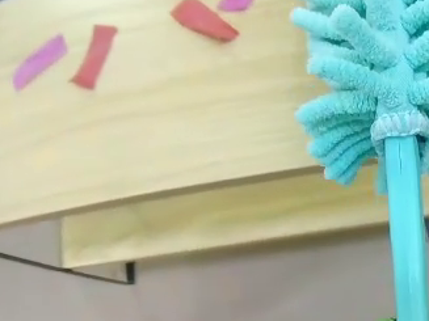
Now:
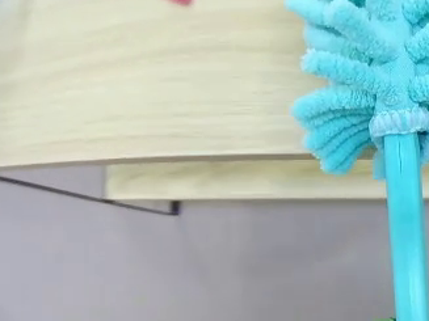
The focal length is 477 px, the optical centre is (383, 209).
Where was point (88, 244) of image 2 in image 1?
[60, 318]
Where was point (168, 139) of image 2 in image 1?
[85, 193]
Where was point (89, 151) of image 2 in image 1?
[31, 210]
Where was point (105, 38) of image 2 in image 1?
[37, 122]
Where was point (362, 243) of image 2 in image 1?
[301, 286]
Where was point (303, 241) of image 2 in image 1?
[248, 292]
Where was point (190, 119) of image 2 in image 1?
[100, 176]
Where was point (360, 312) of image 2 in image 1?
out of view
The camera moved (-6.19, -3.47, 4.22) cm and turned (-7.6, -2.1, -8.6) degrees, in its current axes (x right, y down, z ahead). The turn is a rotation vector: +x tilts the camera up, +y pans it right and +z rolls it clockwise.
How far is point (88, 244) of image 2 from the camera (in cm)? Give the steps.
Match in image 1: (60, 318)
Lens distortion: too large to triangulate
Depth ≈ 53.2 cm
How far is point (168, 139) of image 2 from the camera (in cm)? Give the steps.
Match in image 1: (85, 193)
Lens distortion: too large to triangulate
Depth ≈ 20.1 cm
